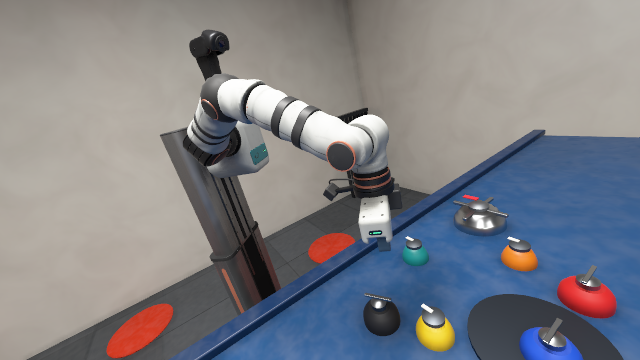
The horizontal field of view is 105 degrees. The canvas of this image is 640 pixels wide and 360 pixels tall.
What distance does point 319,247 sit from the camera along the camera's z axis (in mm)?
2295

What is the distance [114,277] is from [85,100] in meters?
1.411

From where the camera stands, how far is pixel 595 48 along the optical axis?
4.563ft

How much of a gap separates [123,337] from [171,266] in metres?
0.586

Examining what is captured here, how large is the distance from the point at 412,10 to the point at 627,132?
1.707m

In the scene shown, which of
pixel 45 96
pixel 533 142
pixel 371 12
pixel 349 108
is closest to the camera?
pixel 533 142

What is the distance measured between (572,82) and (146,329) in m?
3.332

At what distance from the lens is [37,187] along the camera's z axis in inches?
68.18

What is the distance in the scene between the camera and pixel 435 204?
2.854ft

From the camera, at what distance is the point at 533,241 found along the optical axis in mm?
629

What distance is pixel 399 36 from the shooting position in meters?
2.353

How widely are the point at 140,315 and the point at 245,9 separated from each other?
2746mm

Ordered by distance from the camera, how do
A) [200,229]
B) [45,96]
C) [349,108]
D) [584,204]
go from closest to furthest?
[584,204] < [45,96] < [200,229] < [349,108]

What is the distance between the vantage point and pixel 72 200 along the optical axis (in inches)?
72.41

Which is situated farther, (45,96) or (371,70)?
(371,70)

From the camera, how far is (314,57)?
2.644 metres

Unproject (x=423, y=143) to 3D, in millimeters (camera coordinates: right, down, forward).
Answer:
(1077, -380, 2577)

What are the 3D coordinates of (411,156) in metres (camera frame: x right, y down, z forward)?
(1.025, -0.263, 2.773)

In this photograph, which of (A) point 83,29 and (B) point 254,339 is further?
(A) point 83,29

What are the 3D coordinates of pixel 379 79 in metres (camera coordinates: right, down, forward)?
(0.659, -1.114, 2.744)

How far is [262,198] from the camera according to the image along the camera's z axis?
103.17 inches

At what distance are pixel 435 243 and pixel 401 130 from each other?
7.384 feet

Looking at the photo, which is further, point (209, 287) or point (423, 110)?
point (423, 110)
